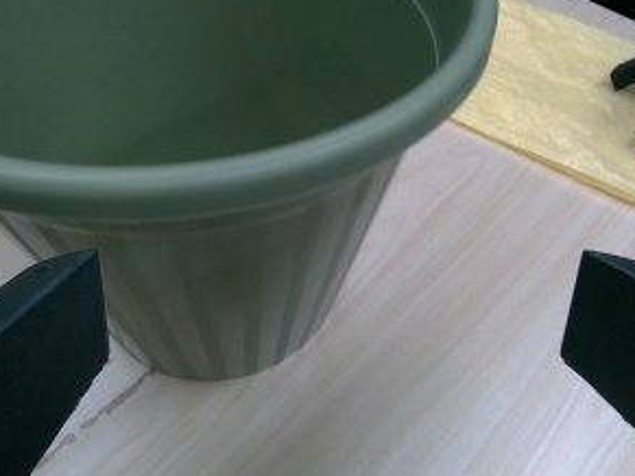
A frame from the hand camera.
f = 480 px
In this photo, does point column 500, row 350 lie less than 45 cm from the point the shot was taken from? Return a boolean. True
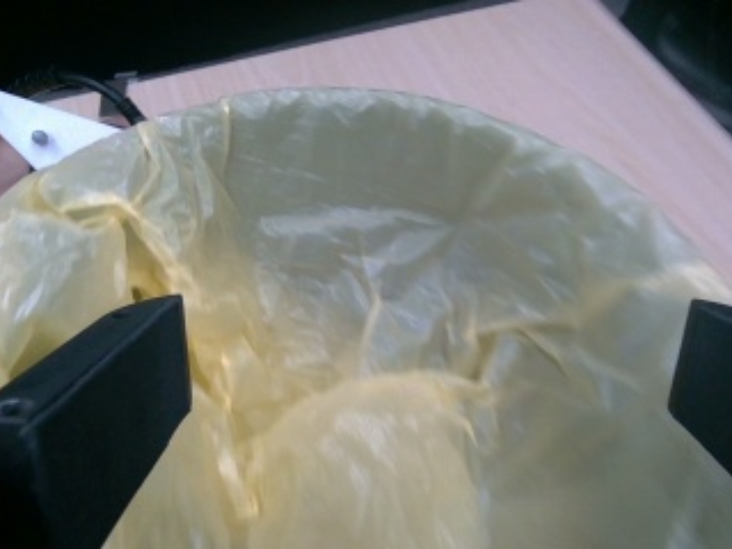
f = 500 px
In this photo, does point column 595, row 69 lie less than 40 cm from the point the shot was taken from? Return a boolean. False
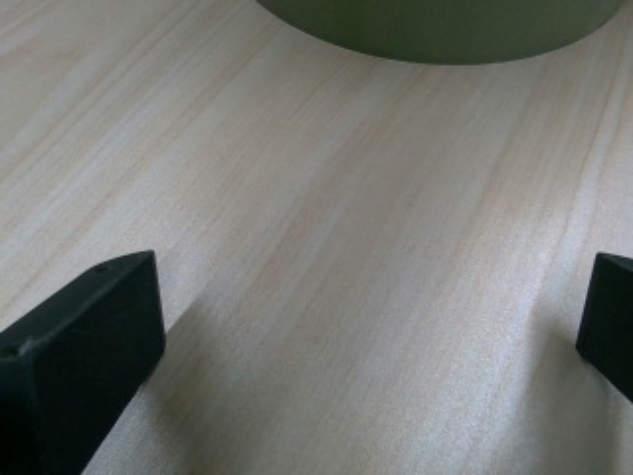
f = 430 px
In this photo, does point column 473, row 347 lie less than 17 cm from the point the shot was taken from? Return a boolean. True
